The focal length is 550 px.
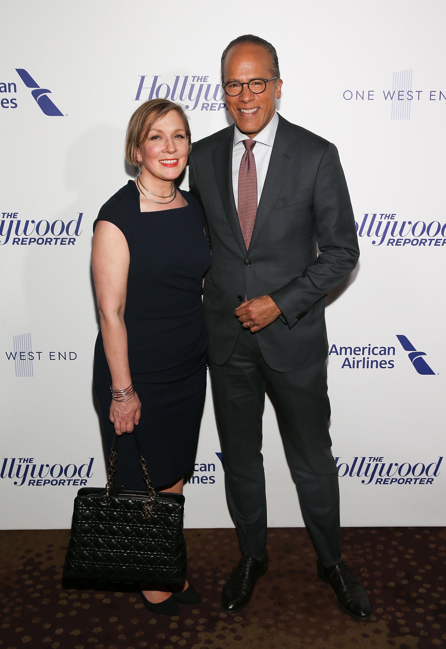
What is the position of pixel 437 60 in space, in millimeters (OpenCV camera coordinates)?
(976, -1200, 2508)

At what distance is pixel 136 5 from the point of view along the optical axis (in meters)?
2.46

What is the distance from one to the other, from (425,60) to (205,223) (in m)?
1.28

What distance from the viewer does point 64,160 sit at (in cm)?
262

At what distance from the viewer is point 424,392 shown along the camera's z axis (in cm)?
286

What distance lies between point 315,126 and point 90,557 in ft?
6.79

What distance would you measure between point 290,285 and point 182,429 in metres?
0.74

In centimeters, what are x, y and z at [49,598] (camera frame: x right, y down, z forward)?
(-78, 122, 247)

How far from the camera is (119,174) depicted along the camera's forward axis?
2.63 m

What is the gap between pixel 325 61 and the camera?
8.21ft

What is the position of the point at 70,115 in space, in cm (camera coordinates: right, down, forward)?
(-71, -97, 257)

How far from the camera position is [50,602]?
2.44 metres

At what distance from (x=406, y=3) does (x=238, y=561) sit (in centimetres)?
264

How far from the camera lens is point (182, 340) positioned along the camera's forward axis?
214 cm

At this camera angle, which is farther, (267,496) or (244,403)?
(267,496)

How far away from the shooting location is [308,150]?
82.3 inches

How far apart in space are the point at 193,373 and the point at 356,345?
3.27 ft

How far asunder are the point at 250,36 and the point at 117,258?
100cm

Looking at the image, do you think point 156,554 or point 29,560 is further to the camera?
point 29,560

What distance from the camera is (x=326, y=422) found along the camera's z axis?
7.69 ft
